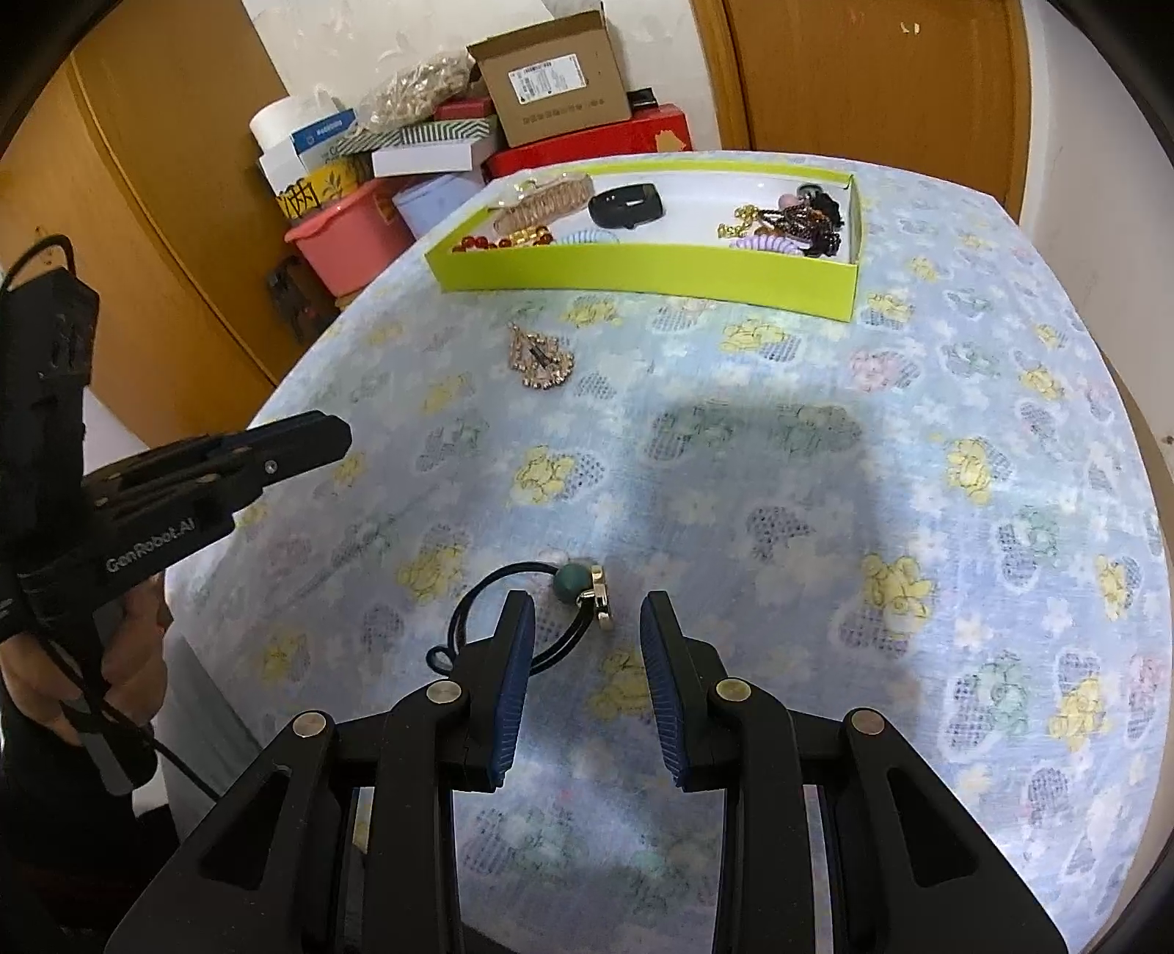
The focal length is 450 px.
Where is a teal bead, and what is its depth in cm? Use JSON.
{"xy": [572, 577], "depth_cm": 14.0}
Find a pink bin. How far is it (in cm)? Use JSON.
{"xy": [356, 236], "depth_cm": 72.1}
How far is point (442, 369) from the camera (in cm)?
24.1
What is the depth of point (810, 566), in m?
0.130
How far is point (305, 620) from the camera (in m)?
0.170
